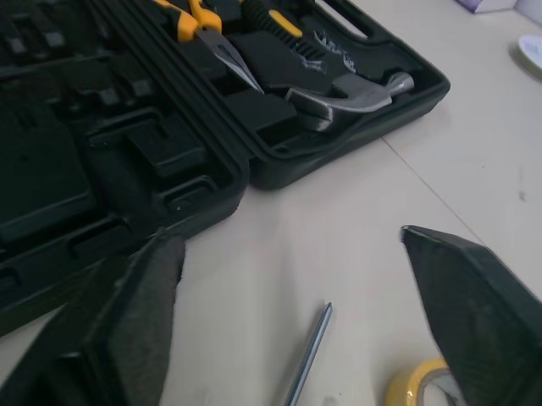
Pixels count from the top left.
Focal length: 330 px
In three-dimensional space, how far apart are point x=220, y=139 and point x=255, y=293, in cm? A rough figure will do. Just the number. 8
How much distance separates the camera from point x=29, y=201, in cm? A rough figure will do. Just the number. 14
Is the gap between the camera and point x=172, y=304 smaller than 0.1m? yep
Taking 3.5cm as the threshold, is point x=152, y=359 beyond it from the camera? yep
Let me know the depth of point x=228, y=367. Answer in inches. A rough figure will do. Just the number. 6
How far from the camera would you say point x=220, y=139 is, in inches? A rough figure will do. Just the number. 7
